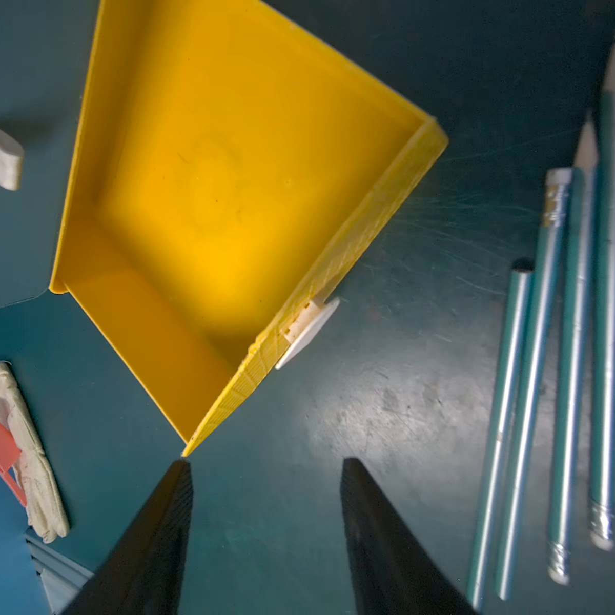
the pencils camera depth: 0.135 metres.
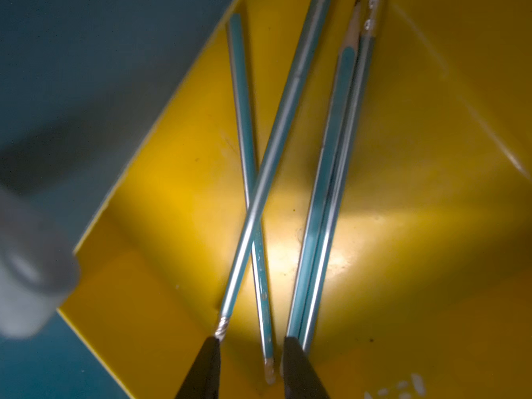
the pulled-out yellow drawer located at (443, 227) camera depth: 0.116 metres.
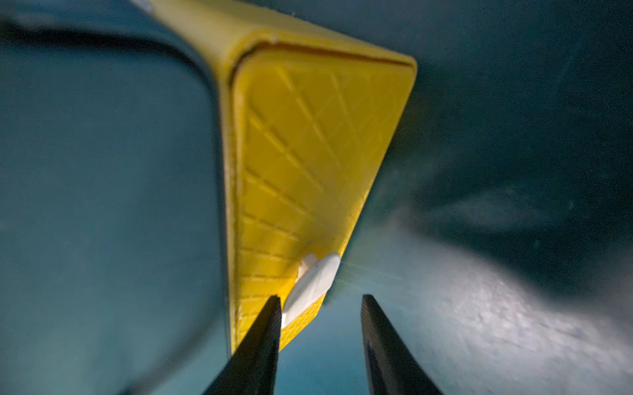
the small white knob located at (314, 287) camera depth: 0.104 metres.
